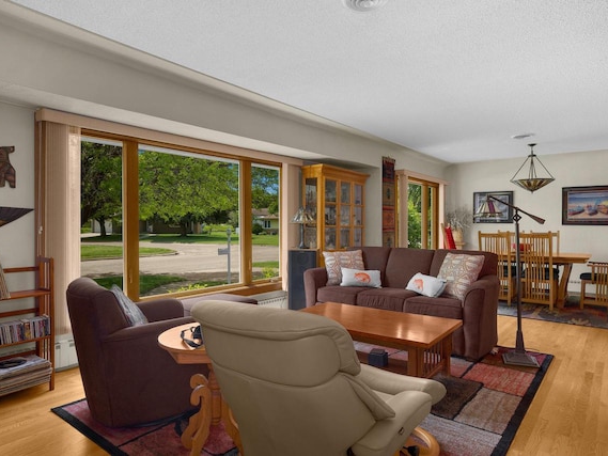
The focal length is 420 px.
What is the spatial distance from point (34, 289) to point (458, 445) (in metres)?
3.09

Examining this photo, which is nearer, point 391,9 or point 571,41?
point 391,9

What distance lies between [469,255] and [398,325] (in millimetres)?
1618

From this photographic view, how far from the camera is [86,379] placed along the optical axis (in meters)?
2.50

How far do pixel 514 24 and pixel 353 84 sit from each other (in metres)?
1.35

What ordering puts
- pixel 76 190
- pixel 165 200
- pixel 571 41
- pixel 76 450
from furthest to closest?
pixel 165 200
pixel 76 190
pixel 571 41
pixel 76 450

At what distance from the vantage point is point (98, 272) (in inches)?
150

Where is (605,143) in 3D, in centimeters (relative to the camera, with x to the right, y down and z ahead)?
(452, -127, 632)

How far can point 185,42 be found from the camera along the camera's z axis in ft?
8.88

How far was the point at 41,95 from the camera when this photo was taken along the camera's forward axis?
282 cm

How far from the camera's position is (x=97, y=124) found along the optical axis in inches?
134

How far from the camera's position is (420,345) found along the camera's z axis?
265cm

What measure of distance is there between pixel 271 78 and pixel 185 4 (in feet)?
3.92

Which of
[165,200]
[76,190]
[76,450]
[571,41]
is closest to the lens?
[76,450]

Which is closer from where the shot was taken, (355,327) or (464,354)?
(355,327)

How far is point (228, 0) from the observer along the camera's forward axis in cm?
221

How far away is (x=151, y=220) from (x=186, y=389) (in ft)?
6.71

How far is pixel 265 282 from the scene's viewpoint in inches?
211

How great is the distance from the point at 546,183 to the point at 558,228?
1720 millimetres

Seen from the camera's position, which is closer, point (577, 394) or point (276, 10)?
point (276, 10)

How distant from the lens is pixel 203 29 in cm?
253

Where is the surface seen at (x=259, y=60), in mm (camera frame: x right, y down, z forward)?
(-323, -1207, 3014)

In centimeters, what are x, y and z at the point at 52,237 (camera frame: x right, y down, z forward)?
(-195, 7, 323)
